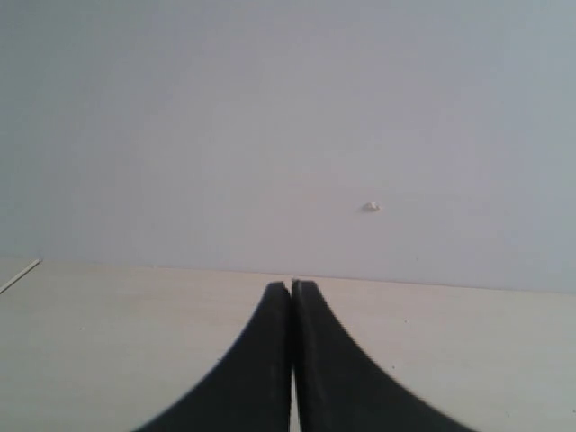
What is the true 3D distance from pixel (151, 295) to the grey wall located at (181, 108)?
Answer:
25.9 cm
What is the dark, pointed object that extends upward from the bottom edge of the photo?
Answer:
It appears to be the gripper of the device carrying the camera.
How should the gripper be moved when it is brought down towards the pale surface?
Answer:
It should be lowered slowly and gently so that its tip does not strike or scratch the surface.
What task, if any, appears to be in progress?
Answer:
No clear task is evident.
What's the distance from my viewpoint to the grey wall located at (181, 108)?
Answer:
59.3 cm
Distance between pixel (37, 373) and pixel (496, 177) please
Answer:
61.1 cm
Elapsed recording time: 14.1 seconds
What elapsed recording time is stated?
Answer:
The stated elapsed recording time is 14.1 seconds.
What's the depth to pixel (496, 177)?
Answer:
62.9 cm
